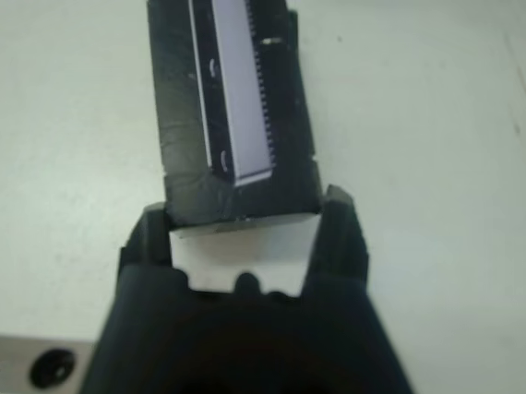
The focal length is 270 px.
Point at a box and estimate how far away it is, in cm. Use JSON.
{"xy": [240, 168], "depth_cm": 10.1}
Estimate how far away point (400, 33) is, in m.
0.176
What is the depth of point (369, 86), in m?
0.168
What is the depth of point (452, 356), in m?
0.135
